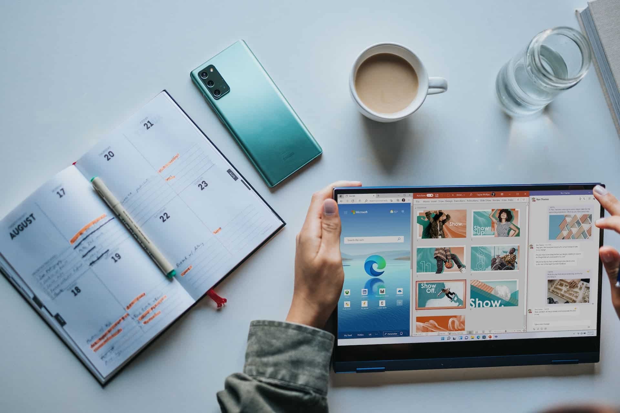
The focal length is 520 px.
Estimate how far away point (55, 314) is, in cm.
58.4
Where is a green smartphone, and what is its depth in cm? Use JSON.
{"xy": [255, 113], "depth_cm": 60.1}
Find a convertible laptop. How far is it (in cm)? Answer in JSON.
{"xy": [467, 276], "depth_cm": 58.1}
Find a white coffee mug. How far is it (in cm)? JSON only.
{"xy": [419, 71], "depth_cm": 56.8}
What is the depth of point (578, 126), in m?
0.631
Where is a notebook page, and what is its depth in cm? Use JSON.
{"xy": [180, 194], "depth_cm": 59.7}
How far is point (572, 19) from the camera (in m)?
0.633
